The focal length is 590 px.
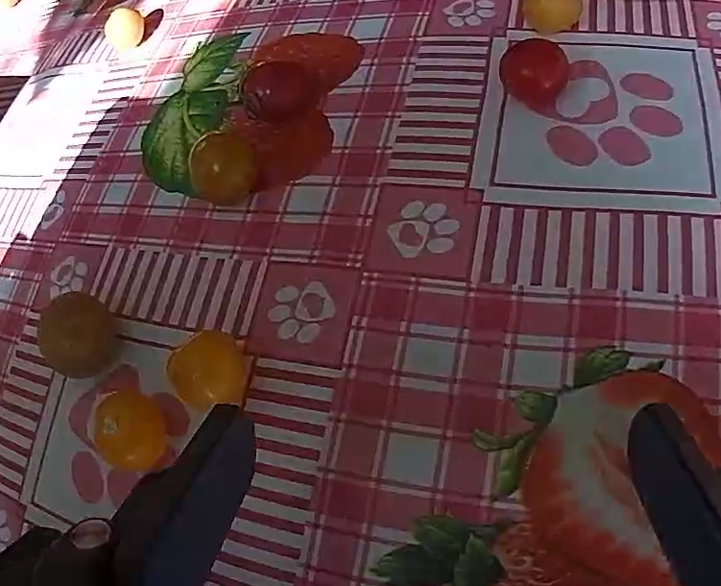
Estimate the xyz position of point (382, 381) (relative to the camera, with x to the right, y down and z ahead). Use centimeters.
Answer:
(0.5, 2.2, 14.6)

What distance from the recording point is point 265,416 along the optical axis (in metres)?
0.151

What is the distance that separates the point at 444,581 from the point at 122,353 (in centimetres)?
11.5

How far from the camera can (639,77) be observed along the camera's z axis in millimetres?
162

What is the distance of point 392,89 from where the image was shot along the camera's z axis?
0.611 feet

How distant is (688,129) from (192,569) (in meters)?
0.167

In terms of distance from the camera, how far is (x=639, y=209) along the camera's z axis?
14.4cm

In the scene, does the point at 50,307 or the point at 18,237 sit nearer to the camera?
the point at 50,307

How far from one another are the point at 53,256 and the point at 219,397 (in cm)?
10.7

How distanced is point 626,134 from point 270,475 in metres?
0.136

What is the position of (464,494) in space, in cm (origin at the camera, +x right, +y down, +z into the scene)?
(2.3, 4.6, 12.9)

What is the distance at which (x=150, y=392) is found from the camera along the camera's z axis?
0.164m

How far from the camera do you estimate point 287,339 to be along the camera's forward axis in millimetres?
158

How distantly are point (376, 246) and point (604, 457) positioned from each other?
0.268 feet

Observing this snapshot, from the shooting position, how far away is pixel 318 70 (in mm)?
201

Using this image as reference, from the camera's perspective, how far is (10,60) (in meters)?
0.293

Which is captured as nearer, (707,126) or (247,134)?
(707,126)

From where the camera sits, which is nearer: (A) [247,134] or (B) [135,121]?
(A) [247,134]

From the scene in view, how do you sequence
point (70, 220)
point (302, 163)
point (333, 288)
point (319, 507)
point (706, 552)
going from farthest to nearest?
point (70, 220)
point (302, 163)
point (333, 288)
point (319, 507)
point (706, 552)

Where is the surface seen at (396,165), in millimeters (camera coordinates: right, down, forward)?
(10, -38, 172)

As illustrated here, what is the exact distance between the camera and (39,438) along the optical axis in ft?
0.557

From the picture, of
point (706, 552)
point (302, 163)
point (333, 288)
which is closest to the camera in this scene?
point (706, 552)

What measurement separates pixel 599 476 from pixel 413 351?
5.5cm
